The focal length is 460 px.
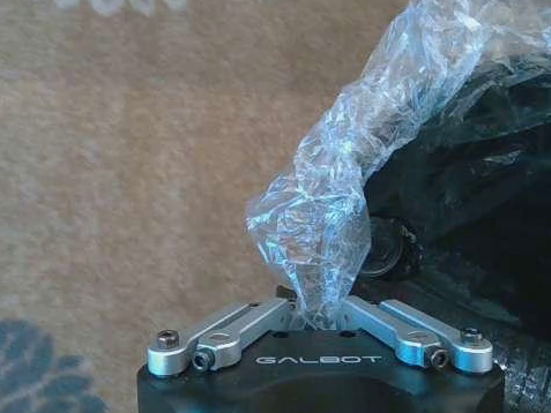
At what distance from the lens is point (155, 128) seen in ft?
1.645

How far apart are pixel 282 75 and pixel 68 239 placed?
12.18 inches

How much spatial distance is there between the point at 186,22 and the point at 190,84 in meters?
0.095

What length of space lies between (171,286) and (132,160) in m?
0.142

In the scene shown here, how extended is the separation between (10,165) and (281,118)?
0.958 feet

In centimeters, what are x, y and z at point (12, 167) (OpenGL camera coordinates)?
(-26.4, 3.9, -45.5)

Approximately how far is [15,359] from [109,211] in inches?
5.98

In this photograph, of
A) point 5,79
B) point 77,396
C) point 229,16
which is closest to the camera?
point 77,396

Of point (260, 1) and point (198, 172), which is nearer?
point (198, 172)

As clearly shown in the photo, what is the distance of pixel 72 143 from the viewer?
477 mm

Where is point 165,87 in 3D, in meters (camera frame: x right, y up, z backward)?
(-0.127, 0.139, -0.523)

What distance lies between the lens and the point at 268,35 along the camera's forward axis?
0.581 meters

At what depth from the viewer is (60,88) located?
0.497m

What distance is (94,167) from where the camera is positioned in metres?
0.471

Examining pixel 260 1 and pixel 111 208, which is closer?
pixel 111 208

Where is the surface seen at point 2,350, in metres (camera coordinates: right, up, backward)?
(-0.235, -0.124, -0.397)

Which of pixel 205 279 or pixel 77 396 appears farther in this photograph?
pixel 205 279

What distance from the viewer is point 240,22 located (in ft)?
1.903

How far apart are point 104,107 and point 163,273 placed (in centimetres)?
19.9

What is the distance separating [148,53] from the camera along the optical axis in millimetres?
535

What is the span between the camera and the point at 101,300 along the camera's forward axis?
16.81 inches

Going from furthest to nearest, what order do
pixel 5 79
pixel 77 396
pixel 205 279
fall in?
1. pixel 5 79
2. pixel 205 279
3. pixel 77 396

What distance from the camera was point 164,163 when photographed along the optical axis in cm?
48.9
